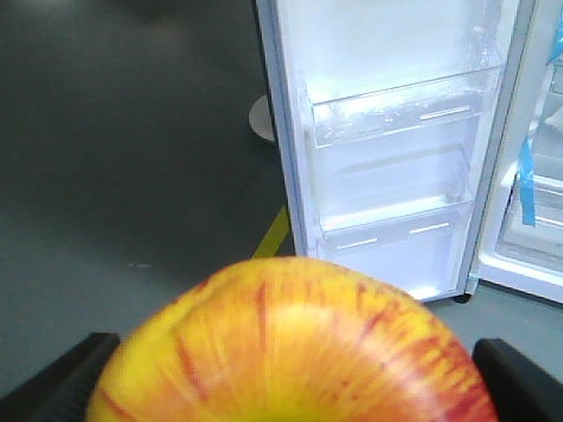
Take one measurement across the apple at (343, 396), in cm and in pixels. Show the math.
Real size: about 6.3 cm
Edges: (92, 396), (488, 396)
Size in the image = 488 - 92 = 396 px
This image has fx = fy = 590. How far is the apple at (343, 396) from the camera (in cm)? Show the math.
Depth = focal length * real size / size in the image = 590 * 6.3 / 396 = 9.4 cm
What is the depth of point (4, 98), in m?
2.164
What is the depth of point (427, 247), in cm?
121.9
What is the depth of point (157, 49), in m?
2.254
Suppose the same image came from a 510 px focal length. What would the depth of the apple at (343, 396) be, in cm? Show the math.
Depth = focal length * real size / size in the image = 510 * 6.3 / 396 = 8.1 cm
